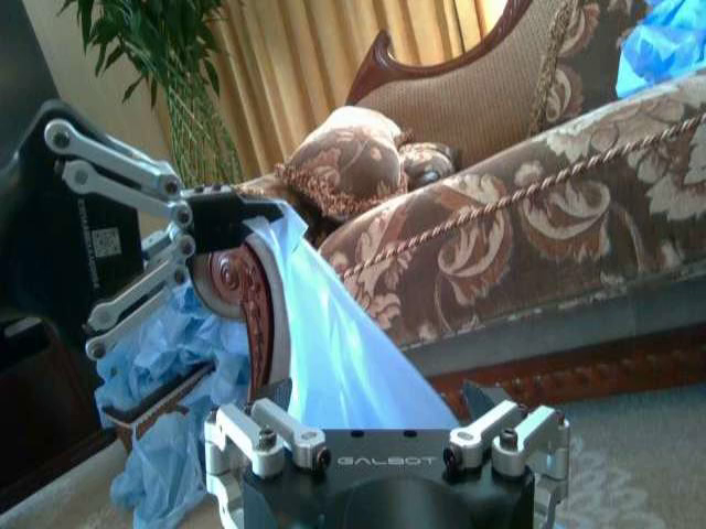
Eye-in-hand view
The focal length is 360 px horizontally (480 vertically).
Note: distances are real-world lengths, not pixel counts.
I'd like to know the distance between the spot at (x=548, y=302) and the spot at (x=92, y=54).
94.1 inches.
Say which is more distant from the camera: the spot at (x=628, y=71) or the spot at (x=137, y=49).
The spot at (x=137, y=49).
Which is further off, the spot at (x=548, y=302) or the spot at (x=185, y=461)?
The spot at (x=185, y=461).
